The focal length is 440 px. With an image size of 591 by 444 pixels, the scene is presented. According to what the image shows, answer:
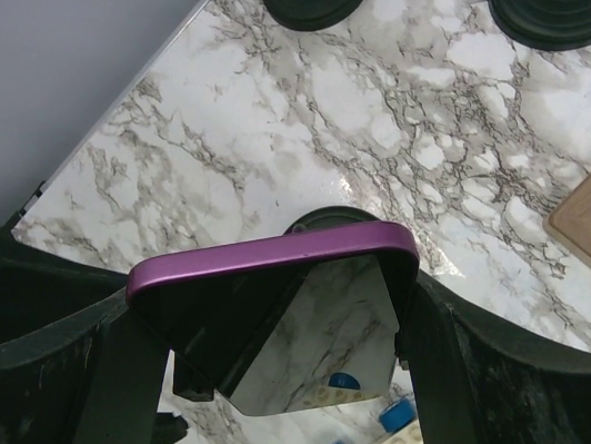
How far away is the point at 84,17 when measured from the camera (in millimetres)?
433

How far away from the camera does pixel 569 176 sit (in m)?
0.327

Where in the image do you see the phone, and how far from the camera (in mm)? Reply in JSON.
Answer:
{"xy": [270, 263], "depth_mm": 106}

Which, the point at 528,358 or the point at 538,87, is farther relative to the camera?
the point at 538,87

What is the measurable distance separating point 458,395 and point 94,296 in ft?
0.522

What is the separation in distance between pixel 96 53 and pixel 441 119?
1.194 ft

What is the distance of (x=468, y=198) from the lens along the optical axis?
34.8cm

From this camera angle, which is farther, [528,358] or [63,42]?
[63,42]

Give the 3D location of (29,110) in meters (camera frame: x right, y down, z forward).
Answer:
(-0.279, -0.117, 0.459)

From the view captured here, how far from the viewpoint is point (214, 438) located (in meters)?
0.383

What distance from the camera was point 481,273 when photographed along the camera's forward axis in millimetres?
336

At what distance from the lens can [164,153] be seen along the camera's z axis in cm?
45.0

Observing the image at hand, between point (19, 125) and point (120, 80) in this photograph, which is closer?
point (19, 125)

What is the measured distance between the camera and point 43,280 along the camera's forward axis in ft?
0.588

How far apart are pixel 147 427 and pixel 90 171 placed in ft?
1.367

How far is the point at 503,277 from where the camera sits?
0.330 m

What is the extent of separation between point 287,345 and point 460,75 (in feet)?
1.028

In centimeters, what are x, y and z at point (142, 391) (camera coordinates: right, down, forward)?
(-4.0, 4.4, 11.5)
